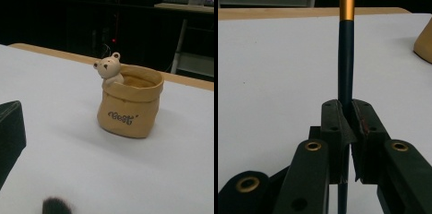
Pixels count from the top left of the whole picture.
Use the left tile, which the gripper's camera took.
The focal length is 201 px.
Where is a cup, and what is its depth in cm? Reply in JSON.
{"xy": [130, 105], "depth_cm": 23.9}
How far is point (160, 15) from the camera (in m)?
1.041
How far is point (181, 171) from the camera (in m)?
0.224
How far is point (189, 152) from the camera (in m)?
0.248
